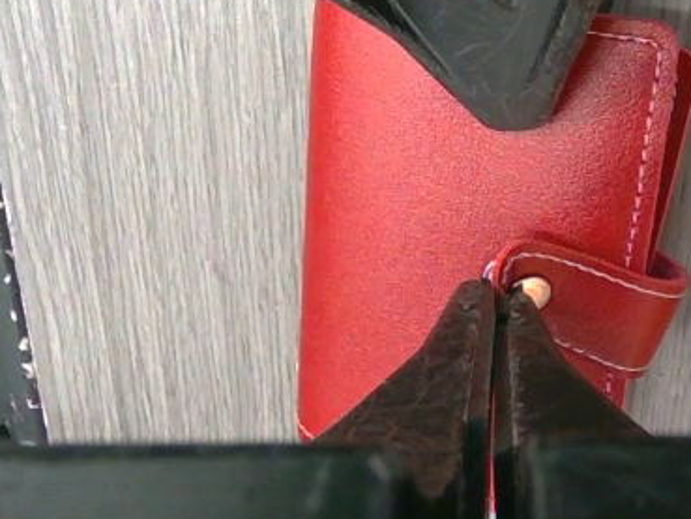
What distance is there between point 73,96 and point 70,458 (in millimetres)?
196

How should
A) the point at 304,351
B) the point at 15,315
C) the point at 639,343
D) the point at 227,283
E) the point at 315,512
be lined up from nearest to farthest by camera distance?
the point at 315,512, the point at 639,343, the point at 304,351, the point at 227,283, the point at 15,315

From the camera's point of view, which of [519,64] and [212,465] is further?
[519,64]

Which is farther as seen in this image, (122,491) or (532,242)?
(532,242)

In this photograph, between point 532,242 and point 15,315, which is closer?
point 532,242

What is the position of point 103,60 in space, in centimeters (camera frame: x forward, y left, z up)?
(21.0, 5.7, 4.9)

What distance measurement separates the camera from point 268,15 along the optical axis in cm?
18.3

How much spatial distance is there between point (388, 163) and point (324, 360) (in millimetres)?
49

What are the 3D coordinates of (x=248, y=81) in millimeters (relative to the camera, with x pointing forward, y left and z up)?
(193, 21, 41)

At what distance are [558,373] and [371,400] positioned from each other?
0.078 ft

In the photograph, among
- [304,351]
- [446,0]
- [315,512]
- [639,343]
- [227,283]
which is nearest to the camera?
[315,512]

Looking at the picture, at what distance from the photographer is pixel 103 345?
0.251 metres

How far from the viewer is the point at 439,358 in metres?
0.108

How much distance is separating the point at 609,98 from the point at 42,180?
16.3 cm

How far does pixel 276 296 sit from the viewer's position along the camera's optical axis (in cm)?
21.4

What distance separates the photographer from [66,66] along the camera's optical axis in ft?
0.710

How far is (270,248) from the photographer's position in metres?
0.209

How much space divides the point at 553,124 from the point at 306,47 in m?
0.067

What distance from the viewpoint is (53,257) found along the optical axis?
24.6 cm

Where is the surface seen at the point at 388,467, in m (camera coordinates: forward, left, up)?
(0.040, -0.002, -0.010)

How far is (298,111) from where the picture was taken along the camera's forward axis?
190 millimetres

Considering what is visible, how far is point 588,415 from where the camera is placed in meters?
0.085

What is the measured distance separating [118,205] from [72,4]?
0.051 metres
